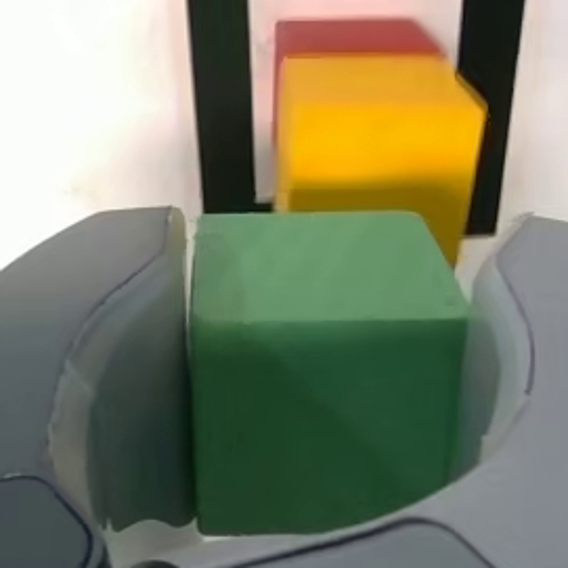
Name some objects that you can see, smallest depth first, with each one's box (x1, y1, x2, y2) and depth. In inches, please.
1. yellow cube: [277, 54, 486, 264]; 6.8 in
2. red cube: [272, 17, 444, 138]; 9.0 in

